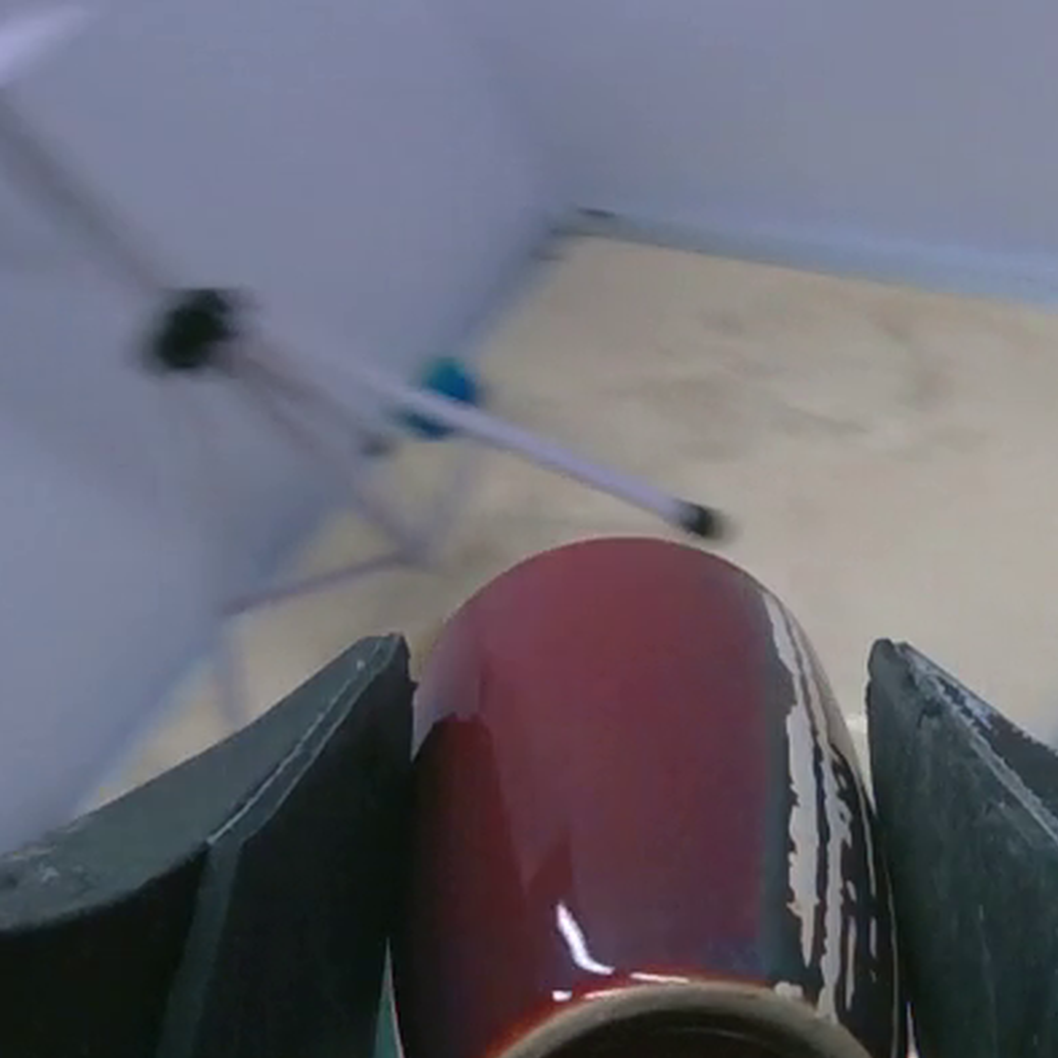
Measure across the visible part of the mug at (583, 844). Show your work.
Real size ≈ 5.4 cm
Endpoints: (412, 844), (874, 844)
Size in pixels = 874 − 412 = 462 px
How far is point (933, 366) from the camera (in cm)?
73.6
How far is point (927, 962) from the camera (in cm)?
11.9
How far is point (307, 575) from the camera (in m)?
0.889
